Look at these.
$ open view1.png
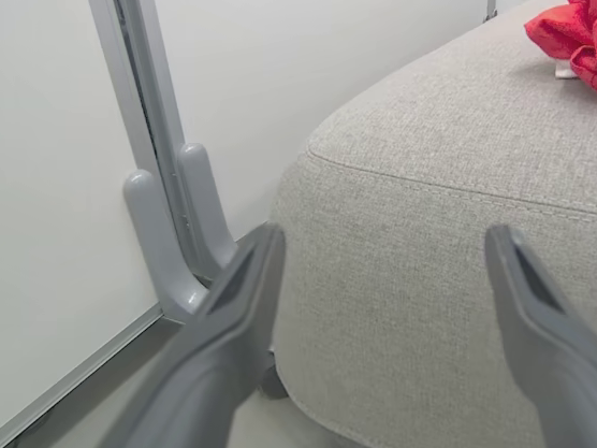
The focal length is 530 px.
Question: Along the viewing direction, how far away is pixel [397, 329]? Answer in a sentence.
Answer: Looking through the camera, pixel [397, 329] is about 32.6cm away.

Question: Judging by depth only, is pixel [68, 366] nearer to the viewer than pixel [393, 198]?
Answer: Nope.

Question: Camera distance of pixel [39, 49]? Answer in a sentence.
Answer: In this image, the depth of pixel [39, 49] is roughly 49.2cm.

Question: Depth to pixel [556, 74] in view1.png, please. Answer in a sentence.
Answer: Pixel [556, 74] in view1.png is at a depth of 34.1cm.

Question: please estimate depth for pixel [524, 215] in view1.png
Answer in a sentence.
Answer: The camera depth at pixel [524, 215] in view1.png is 26.6cm.

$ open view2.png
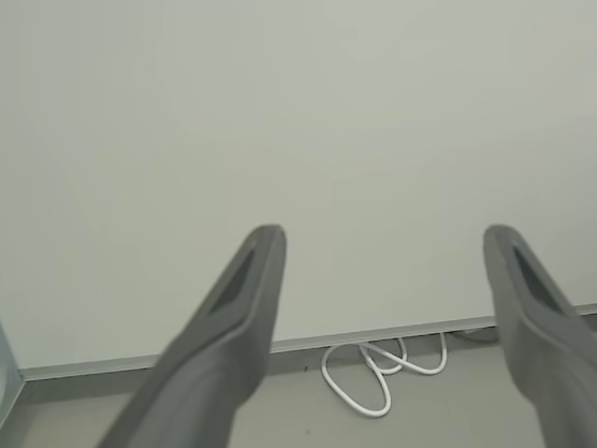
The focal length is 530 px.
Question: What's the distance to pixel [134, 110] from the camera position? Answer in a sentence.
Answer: Pixel [134, 110] lies at roughly 60.9cm from the camera.

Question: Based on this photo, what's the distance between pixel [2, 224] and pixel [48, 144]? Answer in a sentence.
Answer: distance from pixel [2, 224] to pixel [48, 144] is roughly 11.7cm

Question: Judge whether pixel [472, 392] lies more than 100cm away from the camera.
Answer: Nope.

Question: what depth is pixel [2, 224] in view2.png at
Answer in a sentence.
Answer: The range from the camera to pixel [2, 224] in view2.png is 66.8cm.

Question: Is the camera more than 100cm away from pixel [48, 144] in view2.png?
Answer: Nope.

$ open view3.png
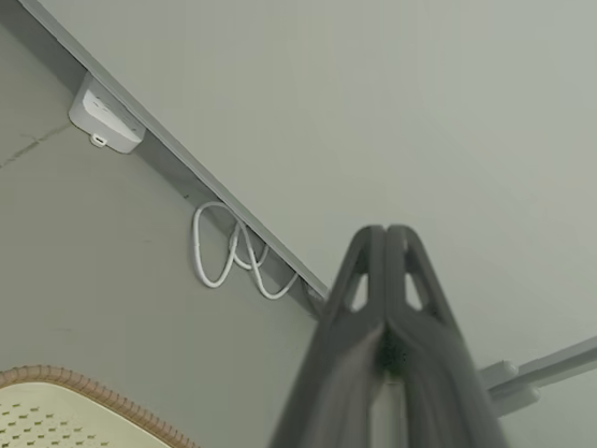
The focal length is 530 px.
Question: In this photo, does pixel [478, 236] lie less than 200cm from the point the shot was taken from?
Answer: Yep.

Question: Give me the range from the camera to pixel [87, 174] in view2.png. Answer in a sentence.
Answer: The camera is separated from pixel [87, 174] in view2.png by 64.3cm.

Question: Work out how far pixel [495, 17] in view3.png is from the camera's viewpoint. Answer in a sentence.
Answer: From where the picture was taken, pixel [495, 17] in view3.png is about 56.2cm away.

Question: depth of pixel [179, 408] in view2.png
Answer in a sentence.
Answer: The distance between the lens and pixel [179, 408] in view2.png is 7.5cm.

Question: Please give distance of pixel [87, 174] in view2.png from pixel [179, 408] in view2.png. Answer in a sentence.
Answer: In the real scene, pixel [87, 174] in view2.png and pixel [179, 408] in view2.png are separated by 61.3cm, point to point.

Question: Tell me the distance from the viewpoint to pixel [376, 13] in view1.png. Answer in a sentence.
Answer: The distance from the camera to pixel [376, 13] in view1.png is 92.6cm.

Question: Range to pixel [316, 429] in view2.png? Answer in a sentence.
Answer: From the lens, pixel [316, 429] in view2.png is about 73.0cm away.

